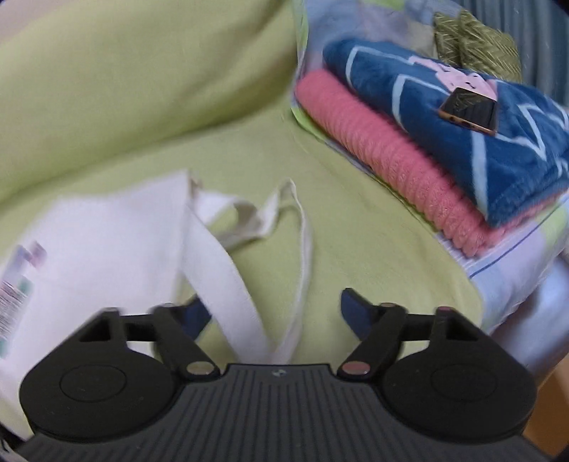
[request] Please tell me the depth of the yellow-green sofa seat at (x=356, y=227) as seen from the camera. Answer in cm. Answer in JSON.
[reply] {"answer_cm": 32.3}
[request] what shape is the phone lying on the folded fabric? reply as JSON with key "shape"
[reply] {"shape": "rectangle with rounded corners"}
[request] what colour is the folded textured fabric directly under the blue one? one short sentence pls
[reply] It's a coral pink.
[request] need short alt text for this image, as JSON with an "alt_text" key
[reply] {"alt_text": "Wrist camera view of a white bag or cloth with a strap on a sofa, beside a stack of folded textiles with a phone on top, and black gripper fingers in the foreground"}
